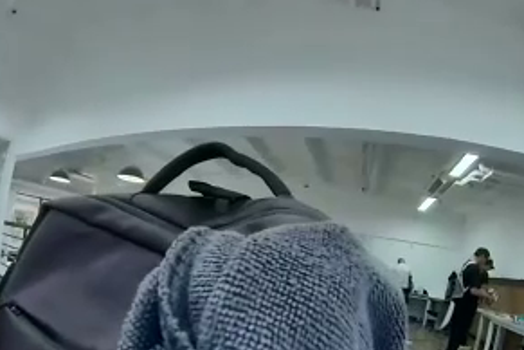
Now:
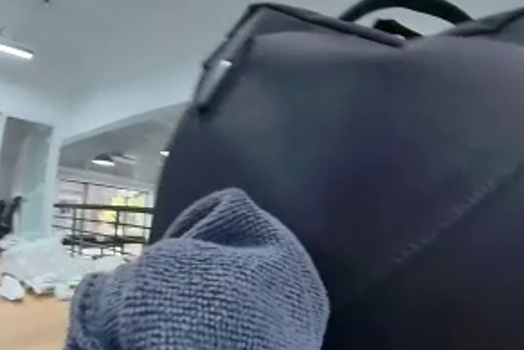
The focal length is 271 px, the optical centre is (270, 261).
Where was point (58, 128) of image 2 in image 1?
[15, 144]
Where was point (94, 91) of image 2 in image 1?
[54, 109]
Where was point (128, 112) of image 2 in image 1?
[84, 136]
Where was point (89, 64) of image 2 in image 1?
[51, 80]
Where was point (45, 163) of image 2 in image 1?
[0, 177]
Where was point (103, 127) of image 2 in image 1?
[63, 146]
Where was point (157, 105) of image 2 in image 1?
[112, 132]
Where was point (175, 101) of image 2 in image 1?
[130, 130]
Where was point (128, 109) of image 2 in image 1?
[85, 132]
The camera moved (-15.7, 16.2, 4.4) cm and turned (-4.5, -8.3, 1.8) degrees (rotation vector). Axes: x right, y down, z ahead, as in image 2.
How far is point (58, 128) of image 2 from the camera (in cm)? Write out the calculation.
Same point in image 1: (15, 144)
Lens distortion: too large to triangulate
Estimated depth: about 378.3 cm
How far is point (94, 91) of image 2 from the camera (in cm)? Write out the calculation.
Same point in image 1: (54, 109)
Lens distortion: too large to triangulate
Estimated depth: about 331.4 cm
